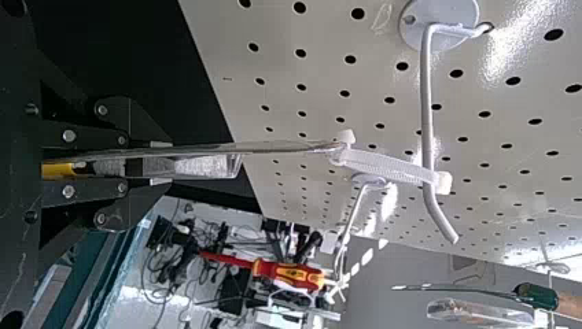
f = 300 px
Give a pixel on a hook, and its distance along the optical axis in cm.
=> column 427, row 103, 11.8 centimeters
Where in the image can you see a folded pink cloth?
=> folded pink cloth not found
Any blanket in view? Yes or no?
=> no
